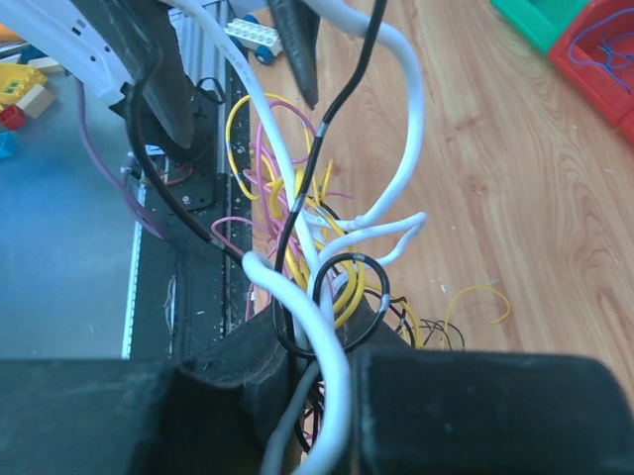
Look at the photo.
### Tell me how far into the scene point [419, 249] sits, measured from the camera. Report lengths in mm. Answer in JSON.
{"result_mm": 465}

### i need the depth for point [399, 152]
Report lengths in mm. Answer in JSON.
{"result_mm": 519}

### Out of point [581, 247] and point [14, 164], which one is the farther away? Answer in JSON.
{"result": "point [14, 164]"}

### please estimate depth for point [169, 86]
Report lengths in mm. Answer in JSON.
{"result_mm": 190}

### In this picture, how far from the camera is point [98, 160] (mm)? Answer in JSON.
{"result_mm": 617}

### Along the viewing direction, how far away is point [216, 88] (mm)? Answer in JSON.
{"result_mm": 646}

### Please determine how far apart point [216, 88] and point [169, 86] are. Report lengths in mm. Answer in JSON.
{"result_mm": 491}

